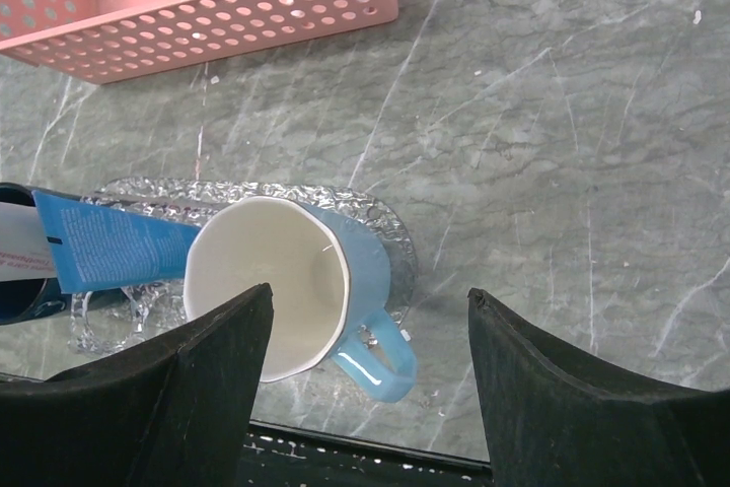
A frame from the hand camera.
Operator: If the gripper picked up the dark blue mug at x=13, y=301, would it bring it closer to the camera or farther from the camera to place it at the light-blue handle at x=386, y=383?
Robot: Closer
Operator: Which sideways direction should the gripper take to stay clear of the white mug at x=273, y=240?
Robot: Right
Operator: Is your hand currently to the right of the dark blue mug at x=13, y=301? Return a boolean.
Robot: True
